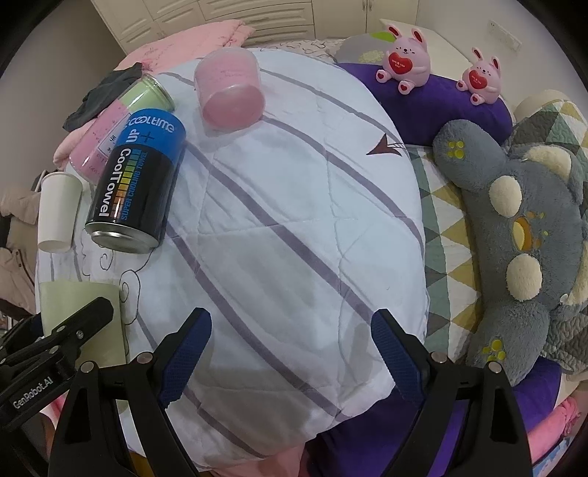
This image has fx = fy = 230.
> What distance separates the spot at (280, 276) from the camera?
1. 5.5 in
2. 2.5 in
1.
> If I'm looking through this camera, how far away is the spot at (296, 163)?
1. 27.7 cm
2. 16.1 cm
2.
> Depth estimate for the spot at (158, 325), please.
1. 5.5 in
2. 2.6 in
1.
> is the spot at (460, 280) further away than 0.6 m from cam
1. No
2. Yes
1.
